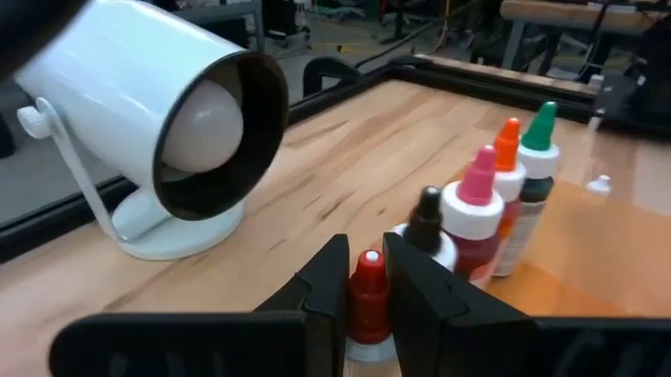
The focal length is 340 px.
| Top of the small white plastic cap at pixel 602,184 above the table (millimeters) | 48 |
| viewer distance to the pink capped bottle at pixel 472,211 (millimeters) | 142 |
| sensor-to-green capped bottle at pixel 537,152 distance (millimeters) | 186 |
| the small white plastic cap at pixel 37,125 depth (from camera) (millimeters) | 181 |
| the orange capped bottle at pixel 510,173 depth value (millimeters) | 165 |
